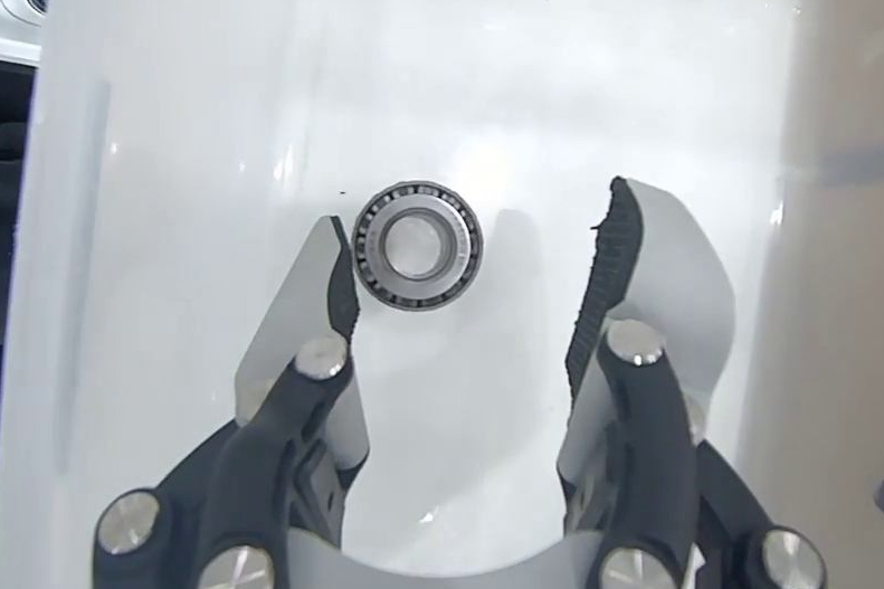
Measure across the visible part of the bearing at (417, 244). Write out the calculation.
Physical size ~ 3.8 cm
Edges: (417, 181), (417, 311)
Size in the image = 311 - 181 = 130 px
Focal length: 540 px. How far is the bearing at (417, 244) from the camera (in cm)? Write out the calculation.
Depth = focal length * physical size / size in the image = 540 * 3.8 / 130 = 15.8 cm
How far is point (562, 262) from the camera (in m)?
0.174
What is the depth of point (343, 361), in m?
0.088
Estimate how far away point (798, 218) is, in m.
0.173
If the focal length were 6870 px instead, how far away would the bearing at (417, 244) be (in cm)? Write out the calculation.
Depth = focal length * physical size / size in the image = 6870 * 3.8 / 130 = 200.8 cm
